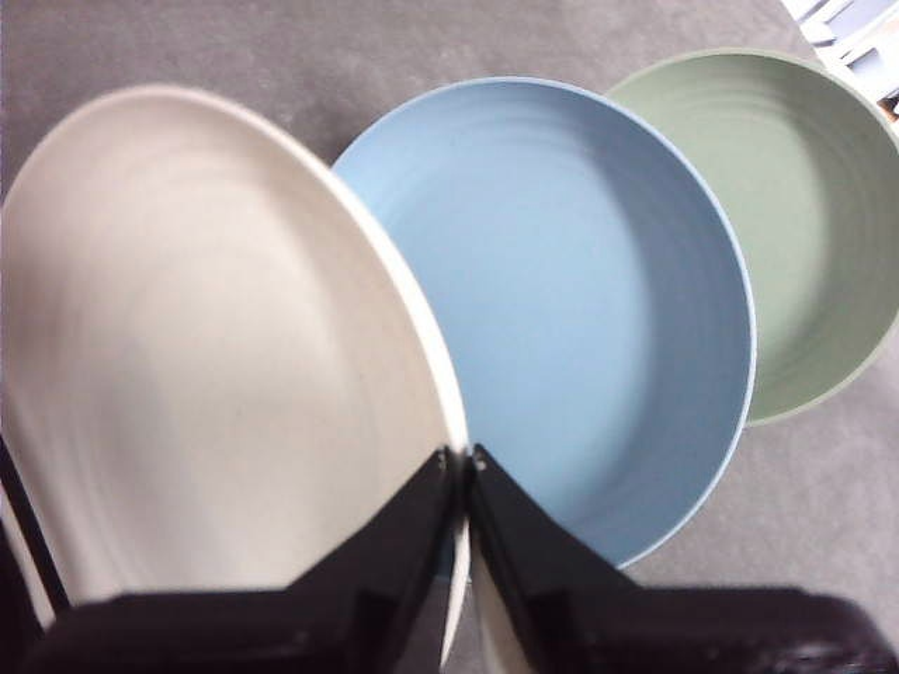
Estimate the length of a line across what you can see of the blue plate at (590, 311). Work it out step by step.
True size ~ 18.0 cm
Edge pixels: (473, 81), (693, 513)
Apparent size = sqrt((693 - 473)**2 + (513 - 81)**2) = 485 px
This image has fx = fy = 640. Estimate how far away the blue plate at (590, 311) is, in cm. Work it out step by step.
Distance = focal length * true size / apparent size = 640 * 18.0 / 485 = 23.8 cm
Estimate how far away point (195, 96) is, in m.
0.158
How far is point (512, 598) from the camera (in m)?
0.080
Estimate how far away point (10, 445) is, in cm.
23.5
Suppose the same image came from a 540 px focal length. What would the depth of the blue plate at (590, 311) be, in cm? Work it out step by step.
Distance = focal length * true size / apparent size = 540 * 18.0 / 485 = 20.0 cm
